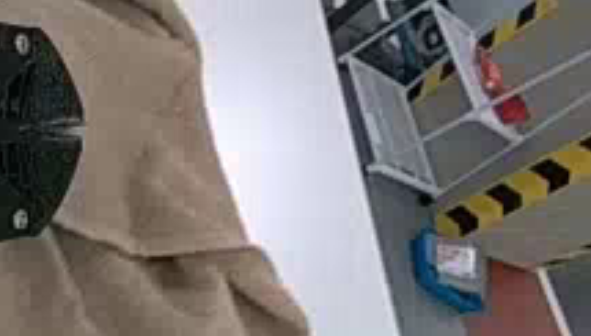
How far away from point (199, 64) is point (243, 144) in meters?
0.08

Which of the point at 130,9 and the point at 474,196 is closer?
the point at 130,9

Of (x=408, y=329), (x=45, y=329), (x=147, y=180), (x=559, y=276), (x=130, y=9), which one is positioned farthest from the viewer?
(x=559, y=276)

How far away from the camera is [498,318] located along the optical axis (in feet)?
7.94

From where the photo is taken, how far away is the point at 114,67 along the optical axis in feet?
1.20

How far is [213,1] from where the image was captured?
544 millimetres

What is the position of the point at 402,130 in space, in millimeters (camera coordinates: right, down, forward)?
(438, -156, 2458)

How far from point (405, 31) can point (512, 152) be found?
86.2 centimetres

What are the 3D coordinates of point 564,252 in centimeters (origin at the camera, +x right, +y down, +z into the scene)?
(119.3, 36.7, 269.8)

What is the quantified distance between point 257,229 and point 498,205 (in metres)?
1.98

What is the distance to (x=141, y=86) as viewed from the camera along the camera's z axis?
1.247ft

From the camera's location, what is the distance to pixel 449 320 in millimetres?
2134

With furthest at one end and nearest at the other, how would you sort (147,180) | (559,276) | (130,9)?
(559,276)
(130,9)
(147,180)

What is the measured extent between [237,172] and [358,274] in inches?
5.17

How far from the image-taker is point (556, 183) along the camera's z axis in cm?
211.2

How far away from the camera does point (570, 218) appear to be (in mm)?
2403

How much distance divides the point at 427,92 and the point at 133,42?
2332 millimetres

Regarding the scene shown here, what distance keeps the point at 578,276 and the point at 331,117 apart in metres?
3.21

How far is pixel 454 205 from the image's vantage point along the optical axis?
92.16 inches

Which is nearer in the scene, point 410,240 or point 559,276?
point 410,240

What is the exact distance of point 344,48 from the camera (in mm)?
2601

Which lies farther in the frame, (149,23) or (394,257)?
(394,257)

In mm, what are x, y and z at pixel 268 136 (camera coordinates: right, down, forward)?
(-23, -27, 493)
